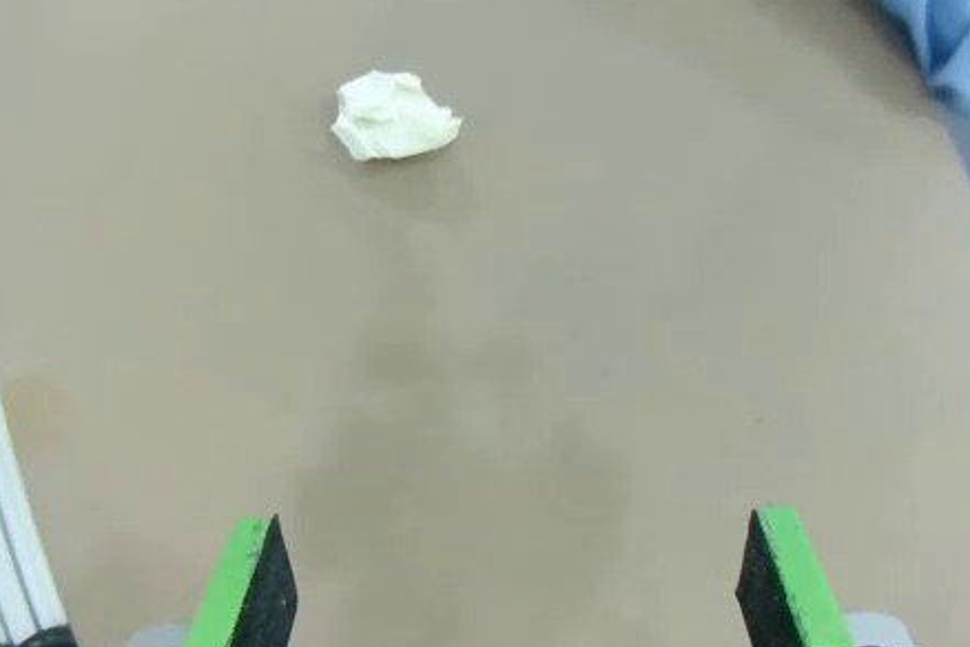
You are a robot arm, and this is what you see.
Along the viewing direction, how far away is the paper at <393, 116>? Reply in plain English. The paper at <393, 116> has a depth from the camera of 16.3in.
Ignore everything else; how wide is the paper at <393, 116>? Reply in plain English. The breadth of the paper at <393, 116> is about 2.6in.
